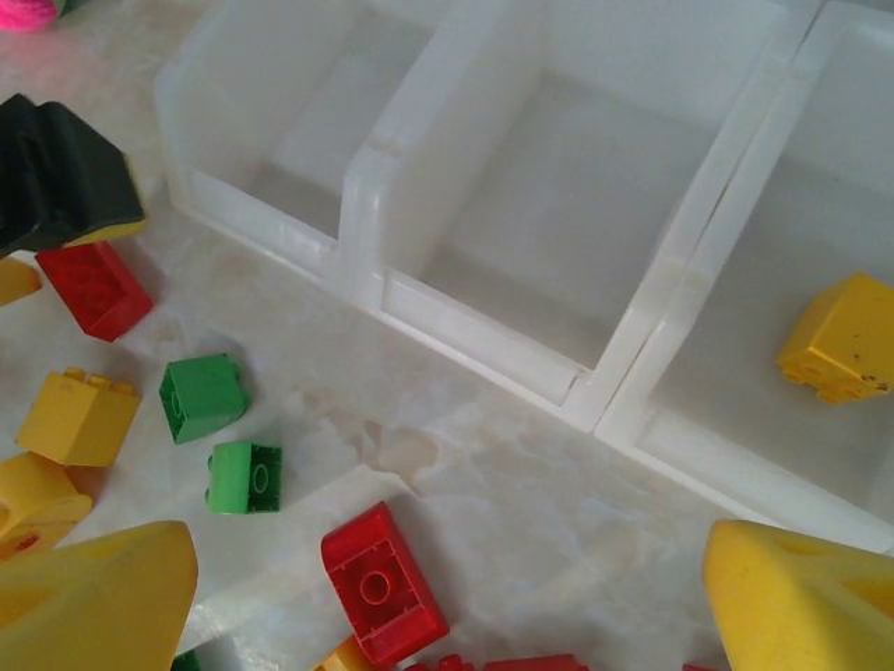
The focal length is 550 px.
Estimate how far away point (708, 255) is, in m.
0.185
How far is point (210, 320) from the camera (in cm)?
30.2
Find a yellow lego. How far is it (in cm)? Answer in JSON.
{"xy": [838, 336], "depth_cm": 21.3}
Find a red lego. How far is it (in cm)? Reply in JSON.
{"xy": [380, 585], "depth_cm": 23.3}
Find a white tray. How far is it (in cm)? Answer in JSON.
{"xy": [601, 385], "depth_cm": 20.8}
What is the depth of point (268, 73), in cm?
29.2
